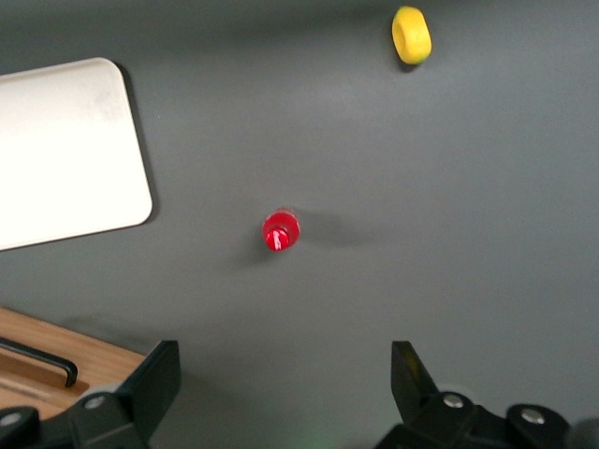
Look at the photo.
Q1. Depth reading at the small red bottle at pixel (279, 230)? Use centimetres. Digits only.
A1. 44.5

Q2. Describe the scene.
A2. A grey surface holds a small red bottle-like object near the middle and a small yellow object towards the top right. A pale tray with rounded corners sits at the left, partly out of view. Below it is a wooden item with a black handle, and black gripper fingers show along the bottom edge.

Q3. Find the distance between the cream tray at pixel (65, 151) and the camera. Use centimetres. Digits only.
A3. 59.5

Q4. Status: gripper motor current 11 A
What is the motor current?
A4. 11 A

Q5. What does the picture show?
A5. A view from above of a grey surface with a pale tray, a small red object, a yellow object and part of a wooden item with a handle, framed by black gripper fingers.

